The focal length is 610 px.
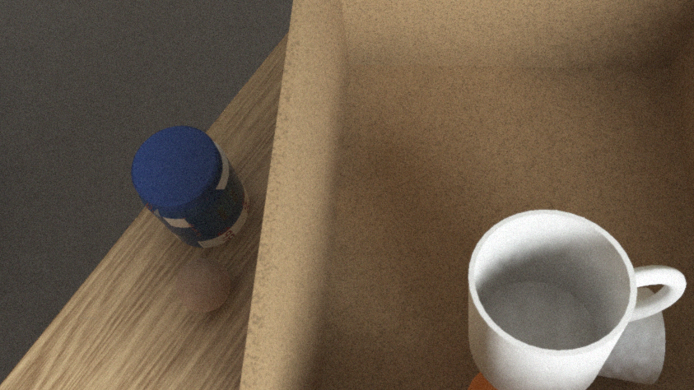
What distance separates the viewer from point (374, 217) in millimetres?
516

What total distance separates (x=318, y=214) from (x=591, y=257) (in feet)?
0.571

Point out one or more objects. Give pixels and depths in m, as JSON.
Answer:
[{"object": "jar", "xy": [190, 186], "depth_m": 0.440}, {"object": "mug", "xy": [554, 303], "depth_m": 0.405}]

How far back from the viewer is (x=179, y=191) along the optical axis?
439 millimetres

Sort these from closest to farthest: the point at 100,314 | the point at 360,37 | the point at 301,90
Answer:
the point at 301,90 → the point at 100,314 → the point at 360,37

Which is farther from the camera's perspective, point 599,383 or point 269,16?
point 269,16

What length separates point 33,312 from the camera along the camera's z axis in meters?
1.358

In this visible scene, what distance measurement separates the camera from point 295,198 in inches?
13.05

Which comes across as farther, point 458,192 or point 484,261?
point 458,192

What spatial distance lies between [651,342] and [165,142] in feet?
1.196

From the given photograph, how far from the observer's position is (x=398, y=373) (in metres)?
0.465

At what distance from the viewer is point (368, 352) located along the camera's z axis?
473mm

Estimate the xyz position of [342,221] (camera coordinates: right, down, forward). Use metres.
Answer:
(-0.004, 0.023, 0.517)

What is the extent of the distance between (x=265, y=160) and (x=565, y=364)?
325 millimetres

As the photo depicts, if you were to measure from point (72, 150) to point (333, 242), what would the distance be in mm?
1224

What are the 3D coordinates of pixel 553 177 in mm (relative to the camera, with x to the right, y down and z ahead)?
(174, -15, 518)

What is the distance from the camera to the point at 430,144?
539 millimetres

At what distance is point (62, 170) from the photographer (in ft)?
4.912
